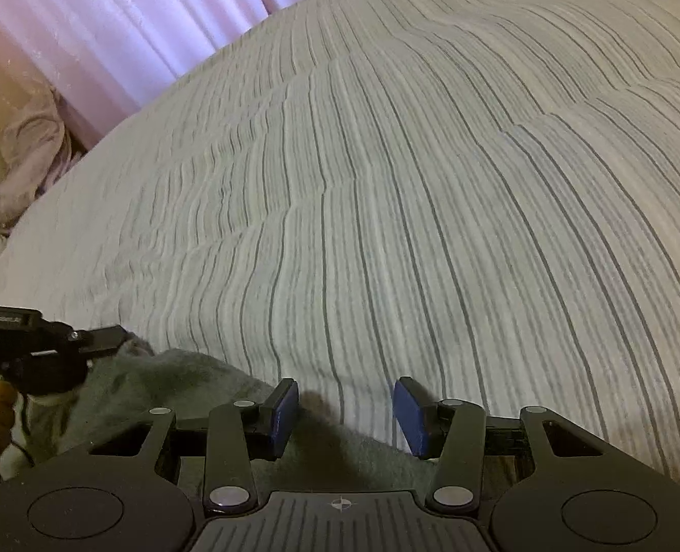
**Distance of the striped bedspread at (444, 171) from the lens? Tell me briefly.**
The camera is separated from the striped bedspread at (444, 171) by 18.3 cm.

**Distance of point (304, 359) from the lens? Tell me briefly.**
The camera is separated from point (304, 359) by 15.9 cm.

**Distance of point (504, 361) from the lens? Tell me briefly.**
The camera is separated from point (504, 361) by 12.2 cm.

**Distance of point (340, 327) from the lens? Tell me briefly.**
The camera is separated from point (340, 327) by 15.8 cm.

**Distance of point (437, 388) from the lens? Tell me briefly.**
The camera is separated from point (437, 388) by 12.9 cm.

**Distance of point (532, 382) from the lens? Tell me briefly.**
The camera is separated from point (532, 382) by 11.3 cm.

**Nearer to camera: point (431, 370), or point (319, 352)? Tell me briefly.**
Between point (319, 352) and point (431, 370), the nearer to the camera turns out to be point (431, 370).

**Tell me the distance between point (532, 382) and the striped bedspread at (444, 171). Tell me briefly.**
Measured in 3D, the distance from point (532, 382) to the striped bedspread at (444, 171) is 11.3 cm.

